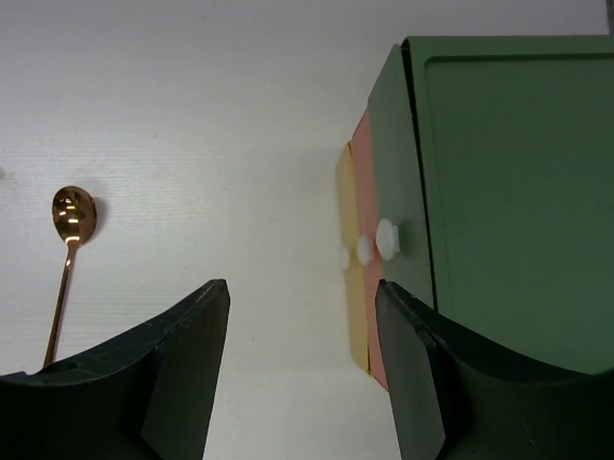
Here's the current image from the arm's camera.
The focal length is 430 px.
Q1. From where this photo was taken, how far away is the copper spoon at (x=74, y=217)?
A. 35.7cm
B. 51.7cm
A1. A

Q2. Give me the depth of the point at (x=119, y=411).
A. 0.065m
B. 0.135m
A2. A

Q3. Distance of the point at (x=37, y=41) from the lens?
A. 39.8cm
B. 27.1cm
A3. A

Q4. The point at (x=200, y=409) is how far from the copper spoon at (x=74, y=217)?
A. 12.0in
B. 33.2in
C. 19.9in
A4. A

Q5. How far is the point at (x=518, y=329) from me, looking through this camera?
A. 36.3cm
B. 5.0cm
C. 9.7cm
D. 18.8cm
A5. D

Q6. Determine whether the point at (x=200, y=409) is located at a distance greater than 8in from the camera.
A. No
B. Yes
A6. A

